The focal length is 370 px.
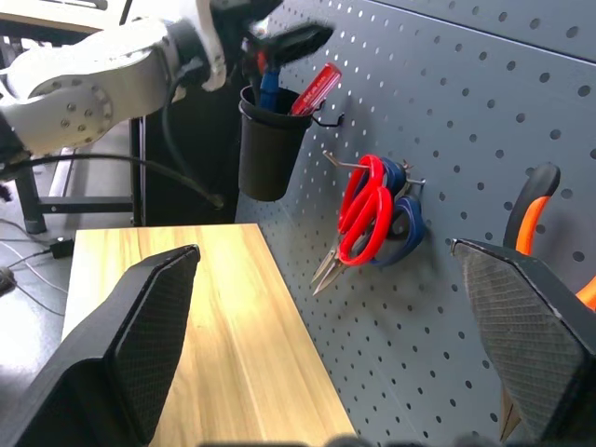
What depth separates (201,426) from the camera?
362 mm

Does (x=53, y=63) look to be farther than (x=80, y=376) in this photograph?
Yes

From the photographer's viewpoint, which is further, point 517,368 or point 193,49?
point 193,49

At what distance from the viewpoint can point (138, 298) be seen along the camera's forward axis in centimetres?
7.2

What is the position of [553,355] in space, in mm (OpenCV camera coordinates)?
(48, 24, 66)

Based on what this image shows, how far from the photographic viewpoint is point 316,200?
1.499ft

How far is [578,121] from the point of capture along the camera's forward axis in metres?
0.184

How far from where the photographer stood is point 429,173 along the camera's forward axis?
27.7 cm

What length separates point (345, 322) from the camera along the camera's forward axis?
15.93 inches

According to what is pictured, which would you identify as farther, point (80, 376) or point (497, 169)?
point (497, 169)

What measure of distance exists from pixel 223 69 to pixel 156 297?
268mm

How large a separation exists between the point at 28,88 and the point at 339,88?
27.8 centimetres

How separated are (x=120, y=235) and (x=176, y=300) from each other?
0.547 m

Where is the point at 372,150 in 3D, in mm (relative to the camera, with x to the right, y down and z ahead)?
(75, -67, 340)

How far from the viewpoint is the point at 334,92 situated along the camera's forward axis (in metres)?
0.401

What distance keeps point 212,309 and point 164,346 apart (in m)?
0.429

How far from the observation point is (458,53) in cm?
24.7

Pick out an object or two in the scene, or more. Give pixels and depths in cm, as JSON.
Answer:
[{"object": "red-handled screwdriver", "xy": [311, 90], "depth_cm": 35.9}, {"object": "blue-handled screwdriver", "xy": [266, 86], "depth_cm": 37.4}, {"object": "black cup", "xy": [266, 141], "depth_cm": 38.7}]
